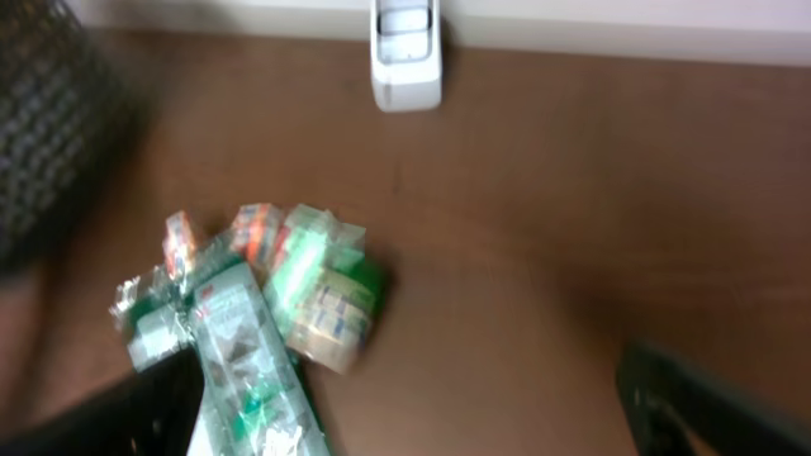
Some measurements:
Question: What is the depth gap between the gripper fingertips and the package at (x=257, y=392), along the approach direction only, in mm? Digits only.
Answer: 200

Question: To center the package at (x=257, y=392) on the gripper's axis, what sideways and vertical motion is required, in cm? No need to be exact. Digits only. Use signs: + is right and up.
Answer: [-13, -22]

